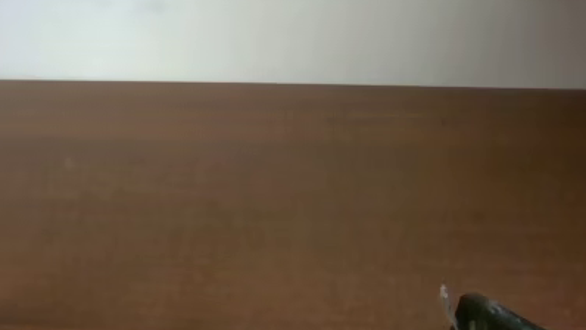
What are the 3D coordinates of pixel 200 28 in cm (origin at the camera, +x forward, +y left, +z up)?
(57.8, 11.5, 17.0)

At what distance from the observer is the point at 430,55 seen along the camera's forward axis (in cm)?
63.4

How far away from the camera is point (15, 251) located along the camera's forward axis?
329 mm

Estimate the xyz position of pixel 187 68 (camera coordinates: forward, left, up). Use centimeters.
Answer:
(60.4, 13.7, 12.5)

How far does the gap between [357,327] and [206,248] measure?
4.70 inches

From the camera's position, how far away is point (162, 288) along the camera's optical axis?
31.8 centimetres

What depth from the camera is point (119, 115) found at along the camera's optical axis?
520mm

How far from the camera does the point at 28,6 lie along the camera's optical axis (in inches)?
21.09

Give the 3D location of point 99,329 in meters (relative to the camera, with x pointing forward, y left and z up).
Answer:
(0.285, 0.119, -0.101)

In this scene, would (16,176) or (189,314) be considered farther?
(16,176)

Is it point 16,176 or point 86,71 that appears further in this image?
point 86,71

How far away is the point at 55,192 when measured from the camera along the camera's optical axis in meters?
0.392

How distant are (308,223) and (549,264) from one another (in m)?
0.176

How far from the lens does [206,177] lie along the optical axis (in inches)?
17.05

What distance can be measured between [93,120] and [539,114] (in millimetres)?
521

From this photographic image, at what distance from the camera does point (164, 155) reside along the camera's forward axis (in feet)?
1.505

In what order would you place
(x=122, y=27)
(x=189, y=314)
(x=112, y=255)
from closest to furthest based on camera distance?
1. (x=189, y=314)
2. (x=112, y=255)
3. (x=122, y=27)

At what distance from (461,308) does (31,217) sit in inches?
14.03

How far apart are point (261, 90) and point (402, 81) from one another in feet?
0.618

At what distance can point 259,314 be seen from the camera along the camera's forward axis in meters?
0.310

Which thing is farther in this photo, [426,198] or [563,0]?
[563,0]

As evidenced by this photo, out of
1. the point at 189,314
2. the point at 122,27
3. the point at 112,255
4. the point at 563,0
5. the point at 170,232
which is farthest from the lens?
the point at 563,0

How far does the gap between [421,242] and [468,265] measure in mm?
36
